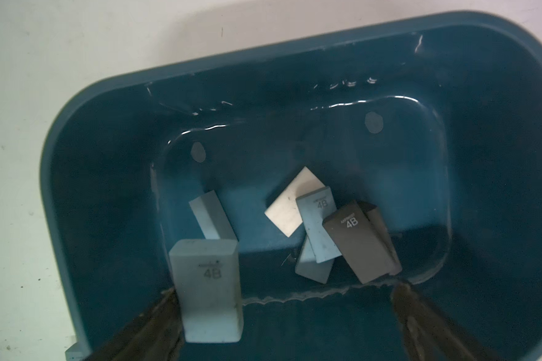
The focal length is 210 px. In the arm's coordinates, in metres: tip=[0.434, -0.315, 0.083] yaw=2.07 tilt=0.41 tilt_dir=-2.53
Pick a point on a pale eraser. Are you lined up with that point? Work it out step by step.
Pale eraser: pixel (316, 272)
Where the gripper would land: (296, 237)
Error right in the picture ≈ 0.015 m
Error up in the picture ≈ -0.023 m
Picture right, in the arm's axes = (cos(yaw), sin(yaw)) = (cos(2.07), sin(2.07)) = (-0.479, 0.878)
Picture up, in the arm's axes = (-sin(yaw), cos(yaw)) = (-0.878, -0.479)
Move = error right × picture right + error up × picture up = 0.015 × (-0.479, 0.878) + (-0.023) × (-0.878, -0.479) = (0.013, 0.024) m
Target = tip + move = (0.434, -0.315) + (0.013, 0.024) = (0.447, -0.291) m
Length of the move = √(0.013² + 0.024²) = 0.027 m
Lined up (within 0.02 m)? 0.027 ≥ 0.02, so no
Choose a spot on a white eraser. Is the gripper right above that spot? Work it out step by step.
White eraser: pixel (281, 211)
Where the gripper would land: (296, 237)
Error right in the picture ≈ -0.011 m
Error up in the picture ≈ 0.021 m
Picture right, in the arm's axes = (cos(yaw), sin(yaw)) = (cos(2.07), sin(2.07)) = (-0.479, 0.878)
Picture up, in the arm's axes = (-sin(yaw), cos(yaw)) = (-0.878, -0.479)
Move = error right × picture right + error up × picture up = -0.011 × (-0.479, 0.878) + 0.021 × (-0.878, -0.479) = (-0.013, -0.020) m
Target = tip + move = (0.434, -0.315) + (-0.013, -0.020) = (0.421, -0.335) m
Length of the move = √((-0.013)² + (-0.020)²) = 0.024 m
Lined up (within 0.02 m)? 0.024 ≥ 0.02, so no
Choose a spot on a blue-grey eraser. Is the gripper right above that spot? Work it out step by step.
Blue-grey eraser: pixel (316, 206)
Where the gripper would land: (296, 237)
Error right in the picture ≈ 0.013 m
Error up in the picture ≈ 0.027 m
Picture right, in the arm's axes = (cos(yaw), sin(yaw)) = (cos(2.07), sin(2.07)) = (-0.479, 0.878)
Picture up, in the arm's axes = (-sin(yaw), cos(yaw)) = (-0.878, -0.479)
Move = error right × picture right + error up × picture up = 0.013 × (-0.479, 0.878) + 0.027 × (-0.878, -0.479) = (-0.030, -0.002) m
Target = tip + move = (0.434, -0.315) + (-0.030, -0.002) = (0.404, -0.317) m
Length of the move = √((-0.030)² + (-0.002)²) = 0.030 m
Lined up (within 0.02 m)? 0.030 ≥ 0.02, so no
